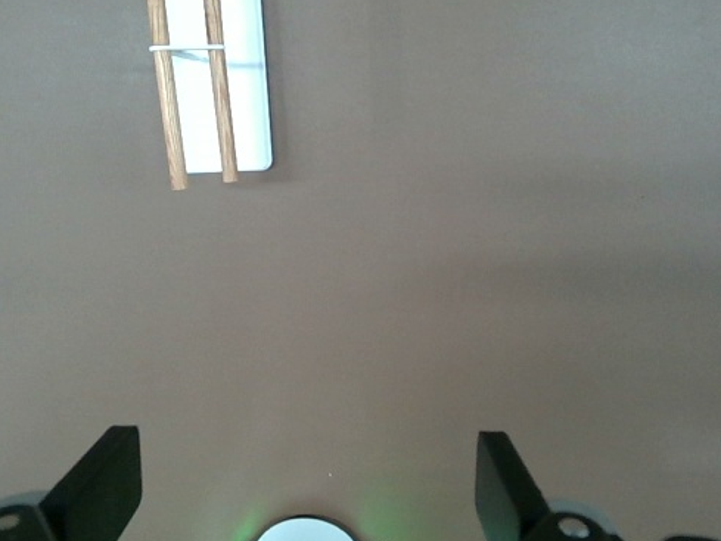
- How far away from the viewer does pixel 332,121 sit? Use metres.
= 0.608
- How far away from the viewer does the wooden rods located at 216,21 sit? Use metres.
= 0.486
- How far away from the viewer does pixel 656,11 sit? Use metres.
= 0.574
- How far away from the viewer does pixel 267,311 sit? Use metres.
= 0.671
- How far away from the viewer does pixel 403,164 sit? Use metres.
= 0.620
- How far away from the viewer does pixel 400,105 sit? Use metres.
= 0.602
